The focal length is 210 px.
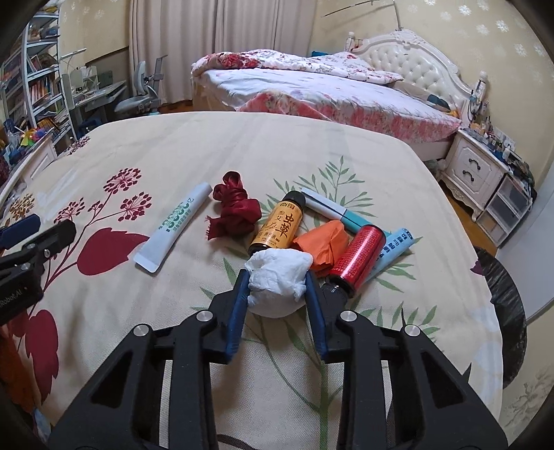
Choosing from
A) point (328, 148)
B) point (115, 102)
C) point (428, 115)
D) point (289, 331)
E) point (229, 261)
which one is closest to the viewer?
point (289, 331)

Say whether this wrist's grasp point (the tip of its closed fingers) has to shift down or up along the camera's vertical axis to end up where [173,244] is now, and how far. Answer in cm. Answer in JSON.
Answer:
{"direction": "up", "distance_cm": 1.9}

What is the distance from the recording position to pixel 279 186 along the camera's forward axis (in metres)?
0.219

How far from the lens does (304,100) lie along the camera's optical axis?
1.918ft

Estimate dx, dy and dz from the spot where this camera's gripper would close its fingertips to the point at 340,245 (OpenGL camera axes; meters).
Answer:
(0.046, 0.020, -0.026)

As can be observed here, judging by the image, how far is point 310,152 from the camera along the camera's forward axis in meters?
0.277

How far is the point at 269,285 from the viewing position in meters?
0.105

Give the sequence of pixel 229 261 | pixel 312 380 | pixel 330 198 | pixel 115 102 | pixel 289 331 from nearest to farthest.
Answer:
pixel 312 380 → pixel 289 331 → pixel 229 261 → pixel 330 198 → pixel 115 102

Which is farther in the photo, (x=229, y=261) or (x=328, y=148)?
(x=328, y=148)

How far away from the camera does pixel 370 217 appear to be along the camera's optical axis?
19.7 centimetres

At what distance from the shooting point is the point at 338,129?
348mm

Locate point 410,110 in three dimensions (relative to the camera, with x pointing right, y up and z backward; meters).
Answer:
(0.702, 0.598, -0.858)

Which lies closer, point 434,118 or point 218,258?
point 218,258

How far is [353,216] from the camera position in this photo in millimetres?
184

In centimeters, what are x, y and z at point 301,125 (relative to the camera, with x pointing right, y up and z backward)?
(4.0, 16.9, -34.3)

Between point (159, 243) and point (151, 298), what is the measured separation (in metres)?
0.044

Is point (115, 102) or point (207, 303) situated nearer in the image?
point (207, 303)

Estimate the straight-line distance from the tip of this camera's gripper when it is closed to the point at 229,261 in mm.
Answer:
44

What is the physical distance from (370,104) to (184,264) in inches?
34.74

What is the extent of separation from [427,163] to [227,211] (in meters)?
1.661

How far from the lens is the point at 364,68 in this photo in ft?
5.659

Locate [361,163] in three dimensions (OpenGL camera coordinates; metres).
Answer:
(0.115, 0.082, -0.270)

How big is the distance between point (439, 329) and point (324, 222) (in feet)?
0.456

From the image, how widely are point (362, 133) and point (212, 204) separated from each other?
1.024ft

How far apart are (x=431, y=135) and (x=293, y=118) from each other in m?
1.205

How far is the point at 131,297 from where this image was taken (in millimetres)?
120

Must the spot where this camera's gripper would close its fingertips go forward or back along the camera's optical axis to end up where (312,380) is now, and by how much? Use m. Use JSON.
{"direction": "back", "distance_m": 0.031}
